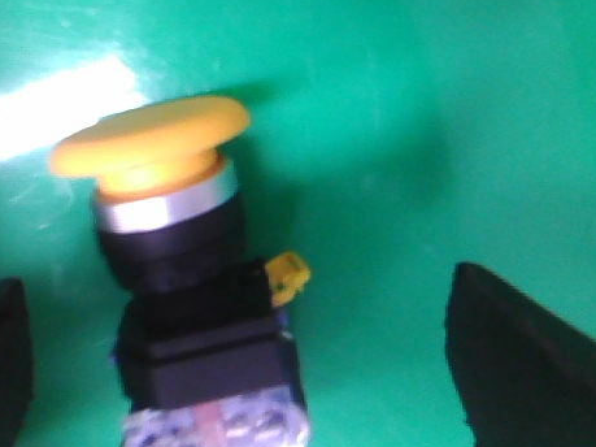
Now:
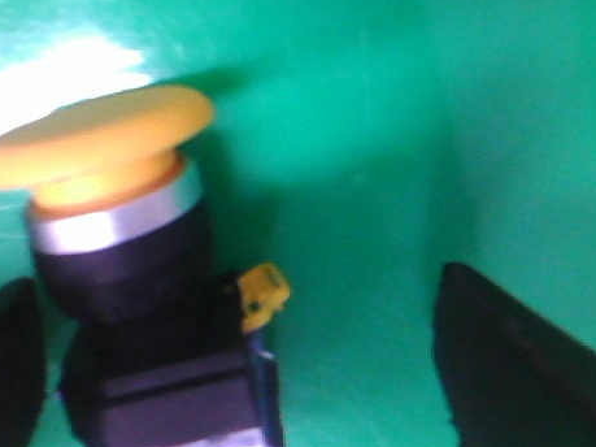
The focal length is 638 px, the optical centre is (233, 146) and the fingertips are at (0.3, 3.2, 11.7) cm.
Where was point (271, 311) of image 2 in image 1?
[294, 291]
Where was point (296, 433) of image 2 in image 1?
[312, 403]
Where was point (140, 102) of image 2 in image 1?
[190, 108]
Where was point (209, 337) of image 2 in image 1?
[244, 307]
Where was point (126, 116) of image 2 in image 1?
[181, 118]
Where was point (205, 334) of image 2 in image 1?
[241, 305]
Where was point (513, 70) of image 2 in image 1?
[503, 82]
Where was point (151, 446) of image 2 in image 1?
[193, 401]
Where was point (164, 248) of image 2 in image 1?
[209, 230]
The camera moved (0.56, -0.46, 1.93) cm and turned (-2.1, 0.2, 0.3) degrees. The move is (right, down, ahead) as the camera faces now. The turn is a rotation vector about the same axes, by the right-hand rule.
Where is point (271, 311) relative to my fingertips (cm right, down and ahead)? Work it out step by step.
In image 1: (294, 291)
Lens distortion: small
With the camera's turn undone = (294, 291) rotated by (2.1, -0.2, -0.3) degrees = (292, 266)
Disparity in y = 266 - 311 = -45 px
Pixels from centre = 266 - 146 = 120 px
Depth = (focal length · move down - pixels from centre · move ahead) / disparity = (638 · (-0.46) - 120 · 1.93) / (-45) = (-293.48 - 231.6) / (-45) = -525.08 / (-45) = 11.7 cm
Right of the camera = (x - centre x) · depth / focal length = (271 - 233) · 11.7 / 638 = 0.7 cm
Down from the camera = (y - centre y) · depth / focal length = (311 - 146) · 11.7 / 638 = 3.0 cm
Offset = (right, down, depth) - fingertips = (0.7, 3.0, 11.7) - (0.3, 3.2, 11.7) = (0.4, -0.2, 0.0) cm
Is that point where the fingertips would close? yes
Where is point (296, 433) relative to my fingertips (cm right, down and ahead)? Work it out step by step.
In image 1: (312, 403)
Lens distortion: small
With the camera's turn undone = (312, 403) rotated by (2.1, -0.2, -0.3) degrees = (310, 376)
Disparity in y = 376 - 433 = -57 px
Pixels from centre = 376 - 146 = 230 px
Depth = (focal length · move down - pixels from centre · move ahead) / disparity = (638 · (-0.46) - 230 · 1.93) / (-57) = (-293.48 - 443.9) / (-57) = -737.38 / (-57) = 12.9 cm
Right of the camera = (x - centre x) · depth / focal length = (296 - 233) · 12.9 / 638 = 1.3 cm
Down from the camera = (y - centre y) · depth / focal length = (433 - 146) · 12.9 / 638 = 5.8 cm
Offset = (right, down, depth) - fingertips = (1.3, 5.8, 12.9) - (0.3, 3.2, 11.7) = (1.0, 2.6, 1.2) cm
Is that point where the fingertips would close? no
